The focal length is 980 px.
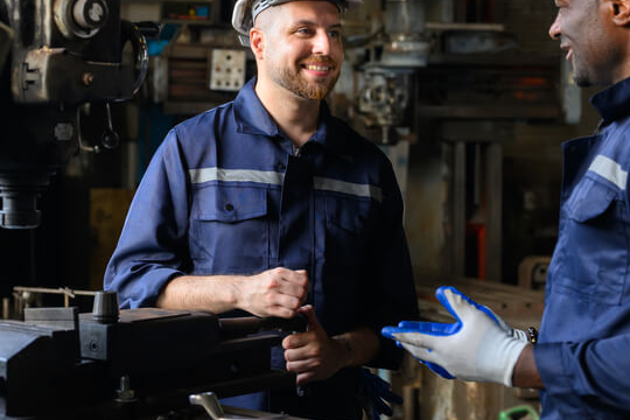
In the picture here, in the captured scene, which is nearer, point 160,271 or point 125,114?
point 160,271

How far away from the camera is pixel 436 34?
5545mm

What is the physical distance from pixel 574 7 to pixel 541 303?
362 centimetres

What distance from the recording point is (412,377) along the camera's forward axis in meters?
4.64

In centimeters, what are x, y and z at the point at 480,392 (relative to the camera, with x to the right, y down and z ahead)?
(66, 73, 396)

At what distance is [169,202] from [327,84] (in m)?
0.39

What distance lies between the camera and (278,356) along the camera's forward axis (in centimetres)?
189

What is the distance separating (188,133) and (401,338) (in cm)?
79

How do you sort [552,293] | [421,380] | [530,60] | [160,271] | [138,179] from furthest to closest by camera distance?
[138,179], [530,60], [421,380], [160,271], [552,293]

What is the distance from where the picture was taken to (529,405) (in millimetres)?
3672

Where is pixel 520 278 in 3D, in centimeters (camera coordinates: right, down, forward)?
(126, 42, 603)

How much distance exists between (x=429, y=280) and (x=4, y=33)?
4.77 meters

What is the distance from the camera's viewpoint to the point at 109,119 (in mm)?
1703

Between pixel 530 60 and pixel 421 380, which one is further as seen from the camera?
pixel 530 60

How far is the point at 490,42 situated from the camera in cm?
554

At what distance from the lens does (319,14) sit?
1.98m

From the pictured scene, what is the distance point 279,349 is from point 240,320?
247mm

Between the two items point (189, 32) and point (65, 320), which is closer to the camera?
point (65, 320)

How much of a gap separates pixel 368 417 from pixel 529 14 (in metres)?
7.61

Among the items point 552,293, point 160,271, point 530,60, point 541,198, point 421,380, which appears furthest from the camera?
point 541,198

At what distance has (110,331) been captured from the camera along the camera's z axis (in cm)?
140

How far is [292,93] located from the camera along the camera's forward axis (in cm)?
197

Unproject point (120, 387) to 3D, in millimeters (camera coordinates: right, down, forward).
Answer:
(-279, 255, 1419)
